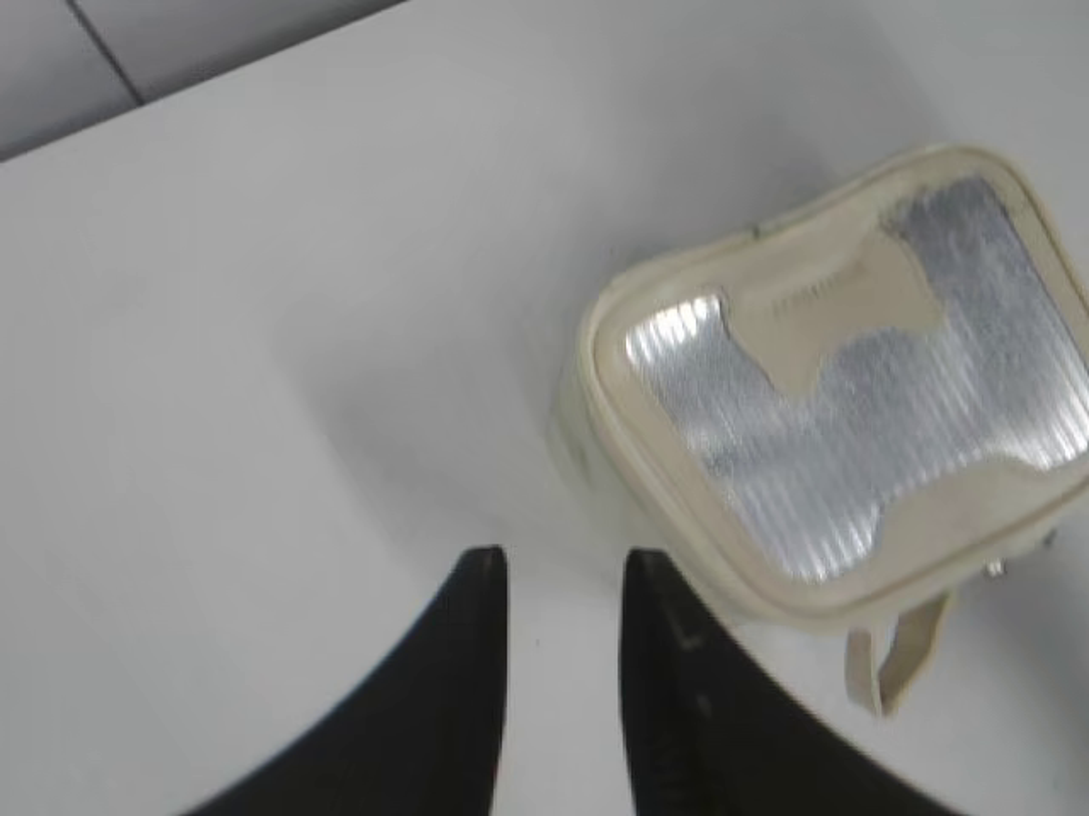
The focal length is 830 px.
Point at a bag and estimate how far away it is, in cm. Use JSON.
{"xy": [834, 373], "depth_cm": 28.6}
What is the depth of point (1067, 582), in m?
0.401
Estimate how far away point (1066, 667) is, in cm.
38.8
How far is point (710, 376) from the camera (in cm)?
28.3
